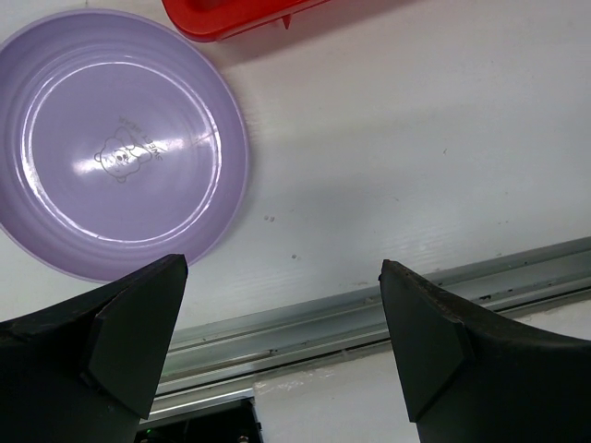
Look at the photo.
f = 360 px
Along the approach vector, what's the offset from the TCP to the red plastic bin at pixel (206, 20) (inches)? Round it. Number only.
5
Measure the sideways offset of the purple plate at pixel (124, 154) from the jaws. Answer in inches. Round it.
left by 5
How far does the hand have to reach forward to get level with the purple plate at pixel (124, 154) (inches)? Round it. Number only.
6
